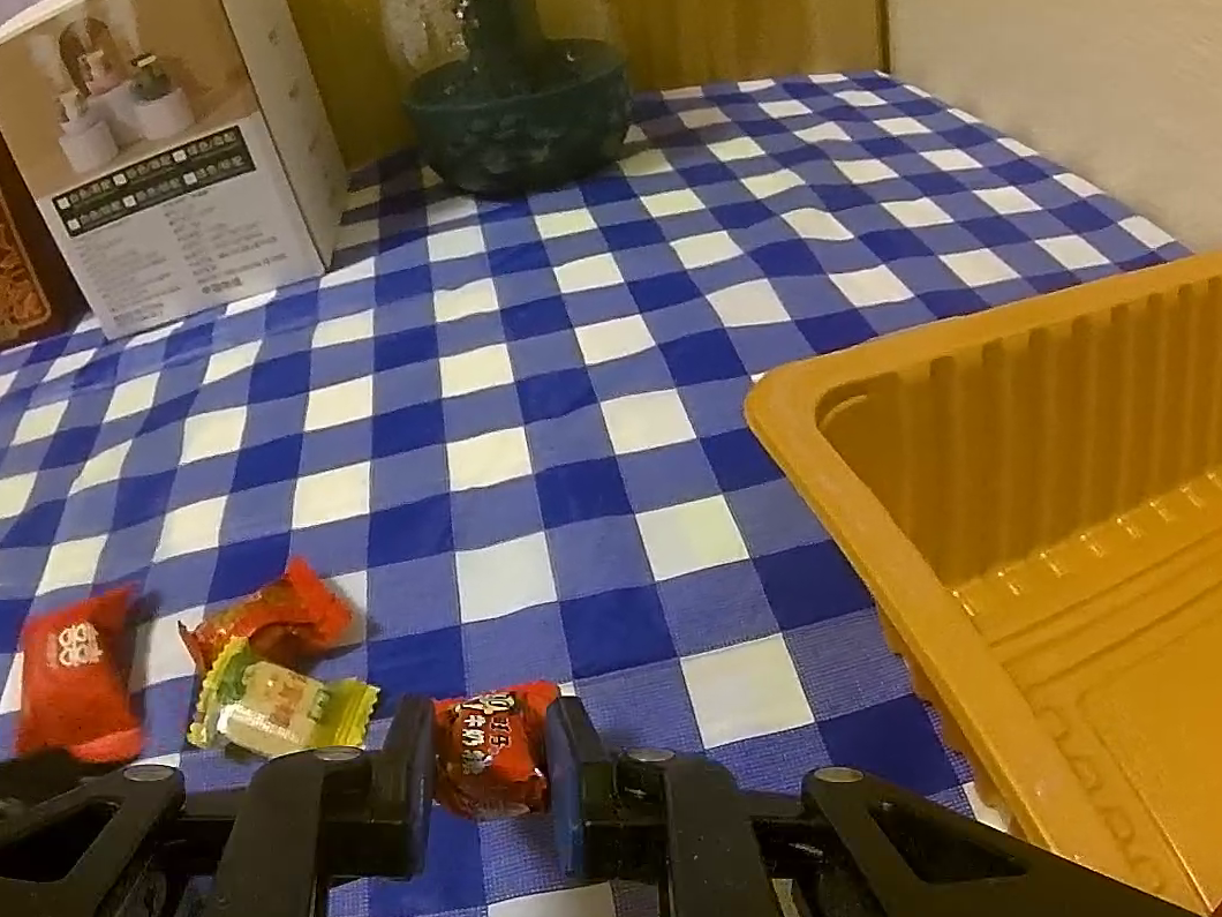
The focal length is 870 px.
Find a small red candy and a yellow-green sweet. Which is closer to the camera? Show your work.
Small red candy: pixel (489, 746), depth ≈ 12.8 cm
Yellow-green sweet: pixel (278, 712), depth ≈ 20.9 cm
Depths: 12.8 < 20.9
Closer to the camera: small red candy
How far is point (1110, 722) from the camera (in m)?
0.164
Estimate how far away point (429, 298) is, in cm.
38.0
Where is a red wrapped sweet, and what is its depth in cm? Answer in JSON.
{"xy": [274, 622], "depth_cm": 23.1}
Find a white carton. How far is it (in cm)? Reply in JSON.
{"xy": [170, 127], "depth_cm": 36.3}
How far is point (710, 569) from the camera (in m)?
0.233
